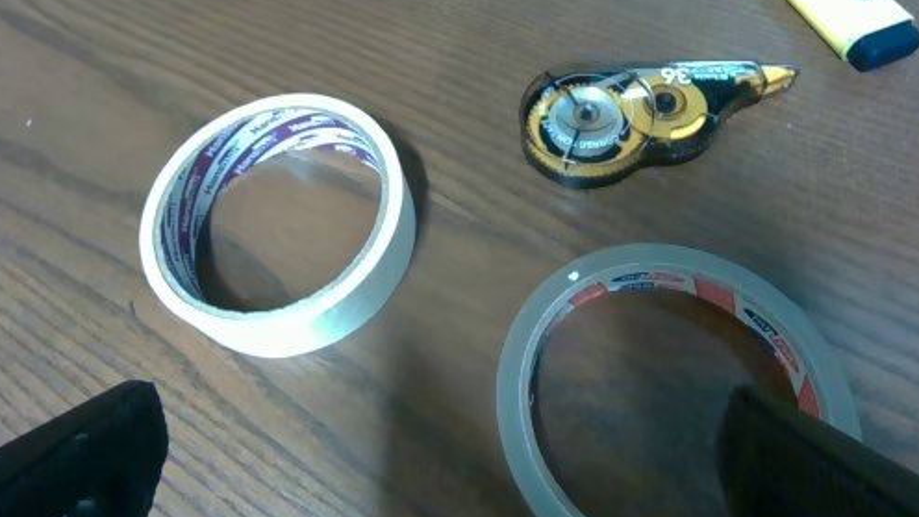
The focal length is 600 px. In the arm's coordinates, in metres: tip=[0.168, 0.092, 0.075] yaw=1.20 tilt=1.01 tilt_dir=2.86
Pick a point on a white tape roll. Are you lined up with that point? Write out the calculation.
White tape roll: at (297, 121)
Going straight down, the gripper lands at: (474, 480)
Error right in the picture ≈ -0.063 m
Error up in the picture ≈ 0.123 m
Picture right, in the arm's axes = (cos(yaw), sin(yaw)) = (cos(1.20), sin(1.20)) = (0.362, 0.932)
Picture up, in the arm's axes = (-sin(yaw), cos(yaw)) = (-0.932, 0.362)
Move = error right × picture right + error up × picture up = -0.063 × (0.362, 0.932) + 0.123 × (-0.932, 0.362) = (-0.137, -0.014) m
New position = tip + move = (0.168, 0.092) + (-0.137, -0.014) = (0.031, 0.078) m
Distance to move = √((-0.137)² + (-0.014)²) = 0.138 m
Lined up (within 0.02 m)? 0.138 ≥ 0.02, so no
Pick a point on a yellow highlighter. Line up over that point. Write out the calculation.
Yellow highlighter: at (858, 17)
Going straight down, the gripper lands at: (474, 480)
Error right in the picture ≈ 0.144 m
Error up in the picture ≈ 0.151 m
Picture right, in the arm's axes = (cos(yaw), sin(yaw)) = (cos(1.20), sin(1.20)) = (0.362, 0.932)
Picture up, in the arm's axes = (-sin(yaw), cos(yaw)) = (-0.932, 0.362)
Move = error right × picture right + error up × picture up = 0.144 × (0.362, 0.932) + 0.151 × (-0.932, 0.362) = (-0.089, 0.189) m
New position = tip + move = (0.168, 0.092) + (-0.089, 0.189) = (0.079, 0.281) m
Distance to move = √((-0.089)² + 0.189²) = 0.209 m
Already lined up (within 0.02 m)? 0.209 ≥ 0.02, so no
